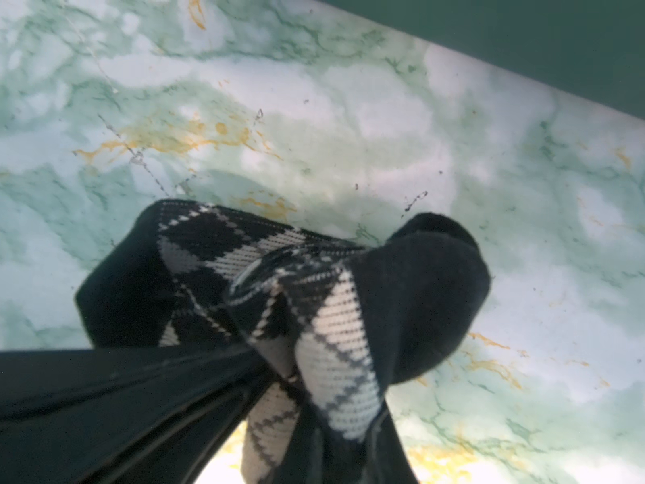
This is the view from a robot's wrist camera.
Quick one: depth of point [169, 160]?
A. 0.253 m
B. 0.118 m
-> B
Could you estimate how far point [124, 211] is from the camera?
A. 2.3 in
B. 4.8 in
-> B
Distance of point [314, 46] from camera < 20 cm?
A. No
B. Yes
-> B
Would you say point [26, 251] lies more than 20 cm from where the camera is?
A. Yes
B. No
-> B
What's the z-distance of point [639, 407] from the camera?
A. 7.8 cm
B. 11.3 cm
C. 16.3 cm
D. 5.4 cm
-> B
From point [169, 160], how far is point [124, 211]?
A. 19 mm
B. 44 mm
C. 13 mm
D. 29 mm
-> D
